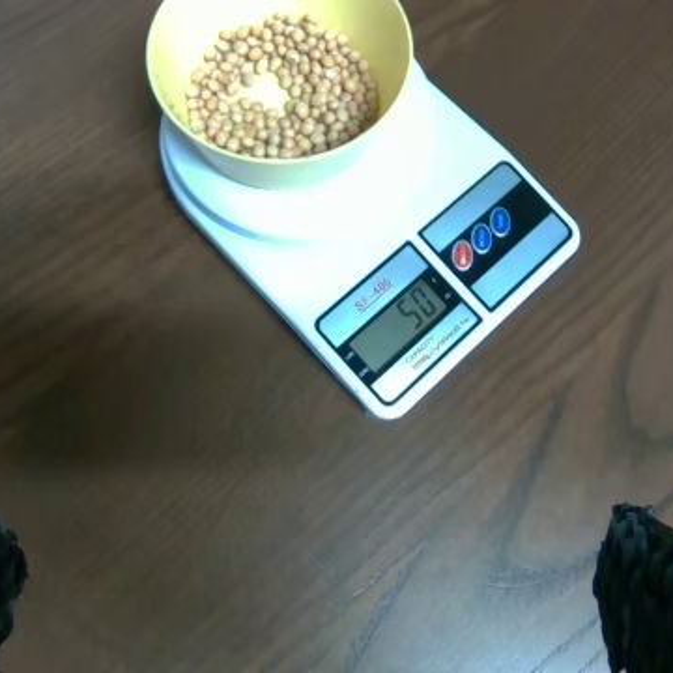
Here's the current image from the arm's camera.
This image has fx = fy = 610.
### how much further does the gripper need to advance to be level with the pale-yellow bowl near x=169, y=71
approximately 235 mm

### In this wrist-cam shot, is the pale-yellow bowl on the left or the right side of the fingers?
left

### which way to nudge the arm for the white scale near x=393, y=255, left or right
right

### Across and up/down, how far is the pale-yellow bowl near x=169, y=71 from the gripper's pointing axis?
66 mm to the left, 59 mm up

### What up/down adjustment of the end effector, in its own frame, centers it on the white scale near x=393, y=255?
26 mm down

